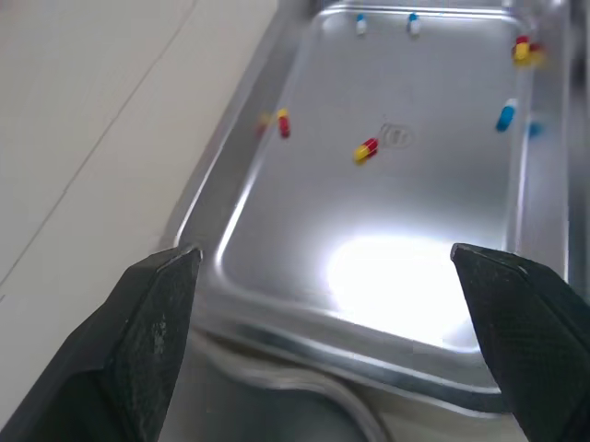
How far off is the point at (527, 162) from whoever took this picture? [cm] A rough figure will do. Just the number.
21
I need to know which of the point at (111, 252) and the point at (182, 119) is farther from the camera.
point at (182, 119)
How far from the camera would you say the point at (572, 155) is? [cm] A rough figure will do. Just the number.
19
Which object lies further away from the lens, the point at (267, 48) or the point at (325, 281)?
point at (267, 48)
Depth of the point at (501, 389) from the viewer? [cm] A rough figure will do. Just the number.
8
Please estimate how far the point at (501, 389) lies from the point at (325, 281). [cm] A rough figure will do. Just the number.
13
